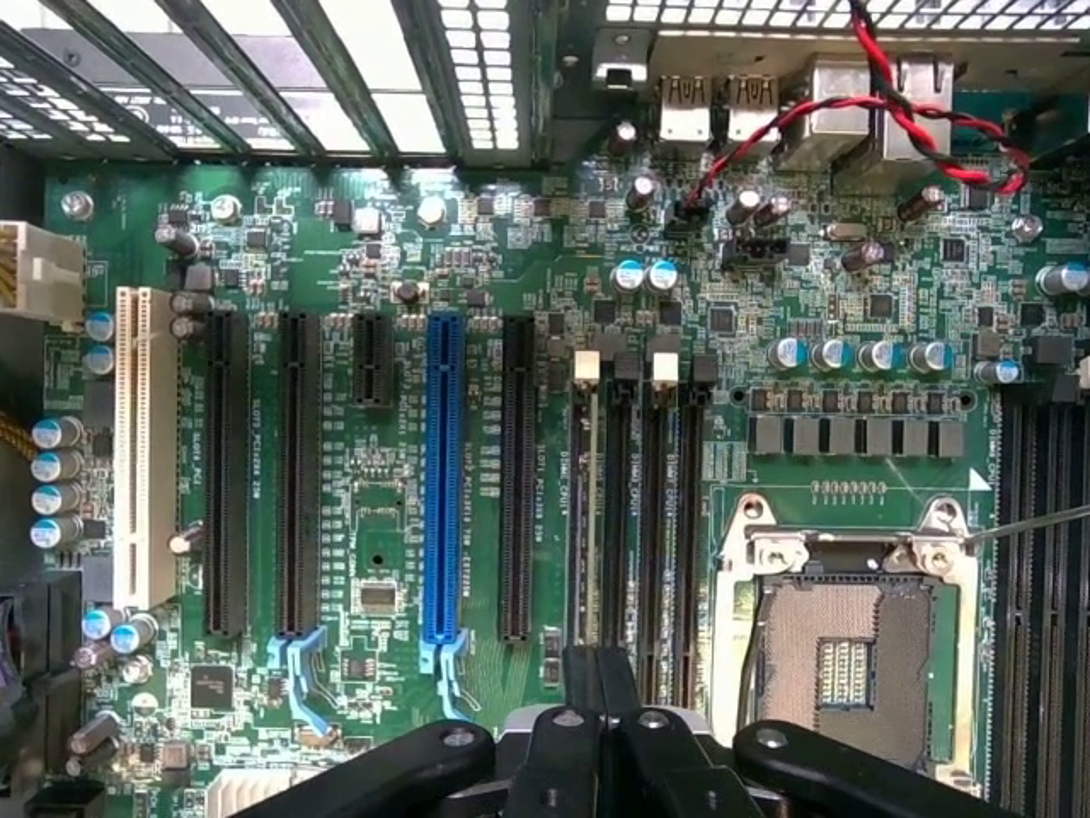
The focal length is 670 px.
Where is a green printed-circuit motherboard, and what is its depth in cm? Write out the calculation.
Pixel: (498, 425)
Opposite edges: (87, 492), (998, 479)
Size in pixels = sqrt((998 - 87)**2 + (492 - 479)**2) = 911 px
Physical size ~ 26.3 cm
Depth = focal length * physical size / size in pixels = 670 * 26.3 / 911 = 19.3 cm
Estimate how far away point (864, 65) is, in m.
0.16
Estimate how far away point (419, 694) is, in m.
0.19
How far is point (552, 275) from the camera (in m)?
0.19
